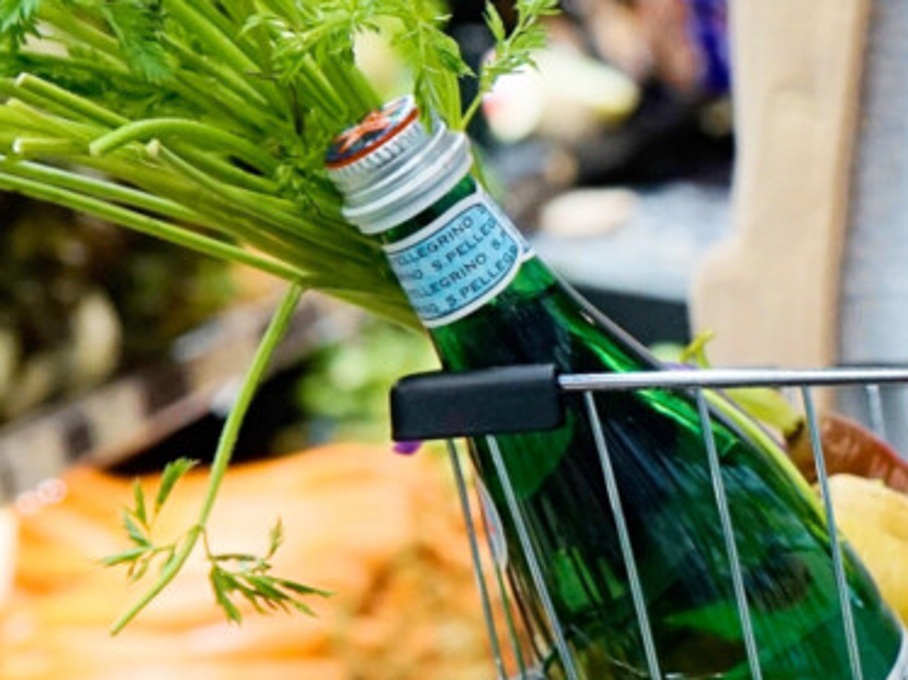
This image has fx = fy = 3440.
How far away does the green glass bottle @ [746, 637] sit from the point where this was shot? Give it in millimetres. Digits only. 799
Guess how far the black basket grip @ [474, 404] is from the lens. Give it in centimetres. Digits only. 77.0
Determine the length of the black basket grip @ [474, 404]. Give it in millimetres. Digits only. 39
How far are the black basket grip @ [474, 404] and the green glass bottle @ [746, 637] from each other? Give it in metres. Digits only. 0.087
